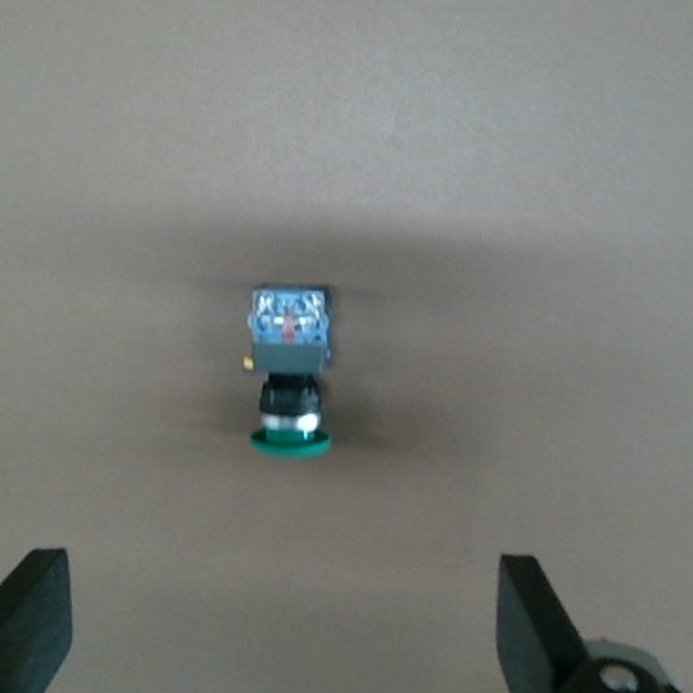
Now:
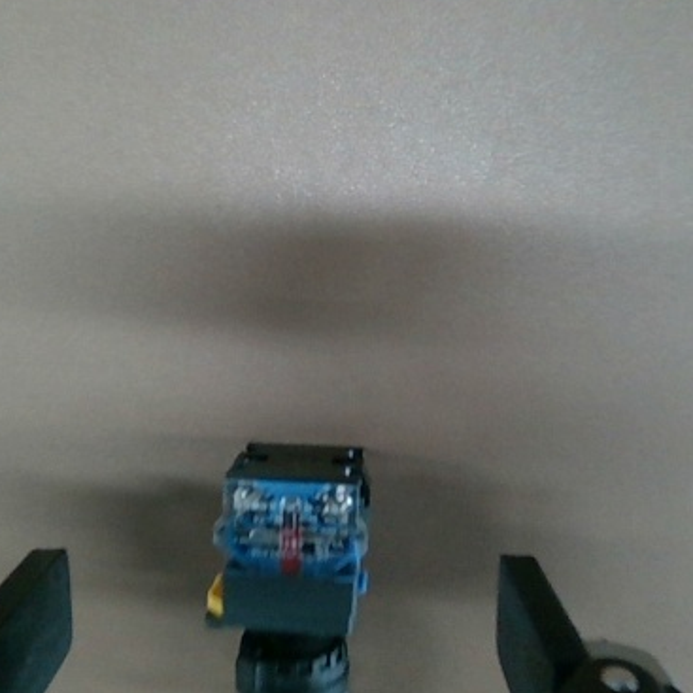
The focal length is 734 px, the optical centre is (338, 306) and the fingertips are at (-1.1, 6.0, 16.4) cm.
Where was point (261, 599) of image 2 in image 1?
[273, 356]
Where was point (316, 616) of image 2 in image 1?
[302, 364]
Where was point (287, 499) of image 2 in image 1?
[286, 300]
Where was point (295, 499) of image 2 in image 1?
[290, 300]
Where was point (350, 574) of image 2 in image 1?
[318, 340]
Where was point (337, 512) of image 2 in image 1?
[312, 307]
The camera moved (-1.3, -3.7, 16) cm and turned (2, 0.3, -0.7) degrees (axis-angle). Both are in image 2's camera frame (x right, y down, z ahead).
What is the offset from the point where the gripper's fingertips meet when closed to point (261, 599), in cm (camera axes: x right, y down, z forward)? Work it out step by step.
Match in image 1: (273, 356)
Lens distortion: small
Corrected for the turn = (273, 356) rotated by (-2, -0.3, 0.7) degrees = (268, 381)
Parallax in y = 381 − 599 = -218 px
Pixels from centre = 381 − 306 = 75 px
Depth = (focal length × move down − pixels from centre × move ahead) ÷ parallax = (734 × (-3.7) − 75 × 16) ÷ (-218) = (-2715.8 − 1200) ÷ (-218) = -3915.8 ÷ (-218) = 18.0 cm
Right of the camera = (x − centre x) × depth ÷ focal length = (261 − 338) × 18.0 ÷ 734 = -1.9 cm
Down from the camera = (y − centre y) × depth ÷ focal length = (599 − 306) × 18.0 ÷ 734 = 7.2 cm
Offset = (right, down, depth) − fingertips = (-1.9, 7.2, 18.0) − (-1.1, 6.0, 16.4) = (-0.8, 1.2, 1.6) cm
Between the fingers? maybe
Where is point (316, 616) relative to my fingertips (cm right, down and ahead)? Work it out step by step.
Match in image 1: (302, 364)
Lens distortion: small
Corrected for the turn = (302, 364) rotated by (-2, -0.3, 0.7) degrees = (297, 389)
Parallax in y = 389 − 616 = -227 px
Pixels from centre = 389 − 306 = 83 px
Depth = (focal length × move down − pixels from centre × move ahead) ÷ parallax = (734 × (-3.7) − 83 × 16) ÷ (-227) = (-2715.8 − 1328) ÷ (-227) = -4043.8 ÷ (-227) = 17.8 cm
Right of the camera = (x − centre x) × depth ÷ focal length = (316 − 338) × 17.8 ÷ 734 = -0.5 cm
Down from the camera = (y − centre y) × depth ÷ focal length = (616 − 306) × 17.8 ÷ 734 = 7.5 cm
Offset = (right, down, depth) − fingertips = (-0.5, 7.5, 17.8) − (-1.1, 6.0, 16.4) = (0.6, 1.5, 1.4) cm
Between the fingers? maybe
